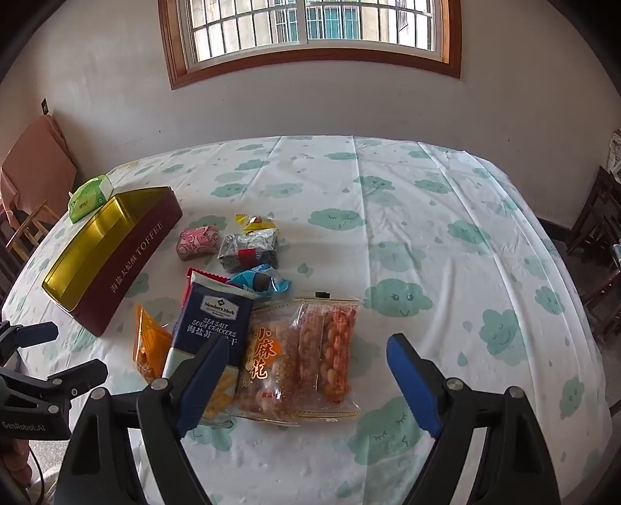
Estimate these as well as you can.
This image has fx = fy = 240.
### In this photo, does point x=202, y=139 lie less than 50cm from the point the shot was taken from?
no

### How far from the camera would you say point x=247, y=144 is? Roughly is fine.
about 53cm

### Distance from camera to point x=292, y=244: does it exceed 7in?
yes

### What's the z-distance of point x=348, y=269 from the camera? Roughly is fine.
about 24cm

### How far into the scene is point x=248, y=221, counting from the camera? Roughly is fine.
about 27cm

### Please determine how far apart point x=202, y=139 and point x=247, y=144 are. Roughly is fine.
about 91cm

